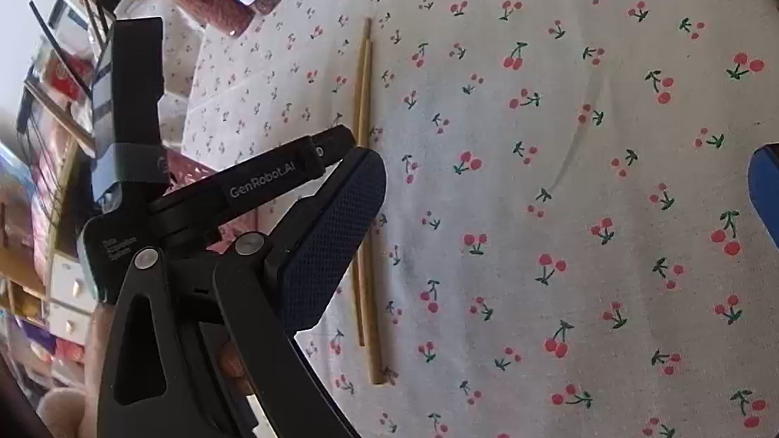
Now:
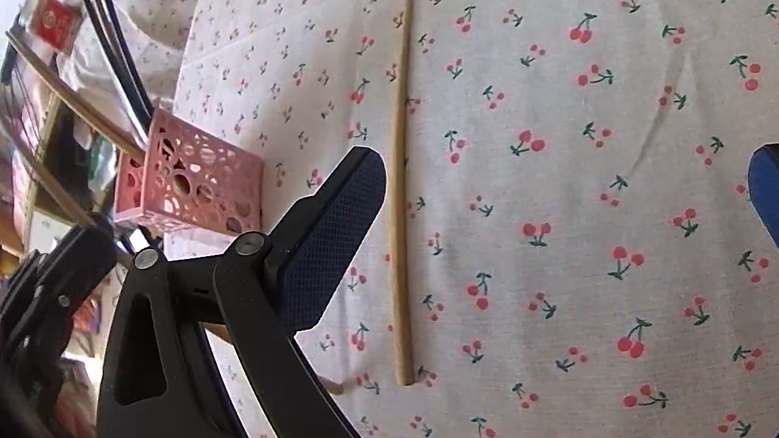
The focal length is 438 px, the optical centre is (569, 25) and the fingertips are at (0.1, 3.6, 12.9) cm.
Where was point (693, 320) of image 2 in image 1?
[611, 323]
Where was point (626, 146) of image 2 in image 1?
[550, 161]
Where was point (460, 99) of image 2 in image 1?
[414, 126]
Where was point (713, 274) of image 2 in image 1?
[628, 280]
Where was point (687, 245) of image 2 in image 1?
[603, 252]
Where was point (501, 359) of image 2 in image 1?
[449, 358]
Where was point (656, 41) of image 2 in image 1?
[578, 63]
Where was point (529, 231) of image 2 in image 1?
[469, 241]
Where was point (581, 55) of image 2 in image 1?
[513, 81]
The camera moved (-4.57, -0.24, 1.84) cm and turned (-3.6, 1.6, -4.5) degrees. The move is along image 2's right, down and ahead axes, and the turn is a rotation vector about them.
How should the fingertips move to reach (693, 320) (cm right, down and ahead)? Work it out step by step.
In image 1: (611, 323)
Lens distortion: too large to triangulate
Depth by eye: about 14.1 cm
Right of the camera: about 5.0 cm
Down from the camera: about 11.8 cm
Offset = (right, down, depth) - fingertips = (5.0, 11.8, 14.1) - (0.1, 3.6, 12.9) = (4.9, 8.2, 1.2) cm
Is that point where the fingertips would close? no
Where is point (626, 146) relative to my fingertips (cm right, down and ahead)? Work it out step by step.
In image 1: (550, 161)
Lens distortion: small
Without the rotation = (550, 161) rotated by (3.6, -1.6, 4.5) degrees = (529, 129)
Shift in x = 529 - 626 = -97 px
Pixels from centre = 529 - 569 = -40 px
Depth = (focal length * move right - pixels from centre * move ahead) / shift = (438 * (-4.57) - (-40) * 1.84) / (-97) = (-2001.66 - (-73.6)) / (-97) = -1928.06 / (-97) = 19.9 cm
Right of the camera: about 2.7 cm
Down from the camera: about 5.7 cm
Offset = (right, down, depth) - fingertips = (2.7, 5.7, 19.9) - (0.1, 3.6, 12.9) = (2.6, 2.1, 7.0) cm
Is that point where the fingertips would close? no
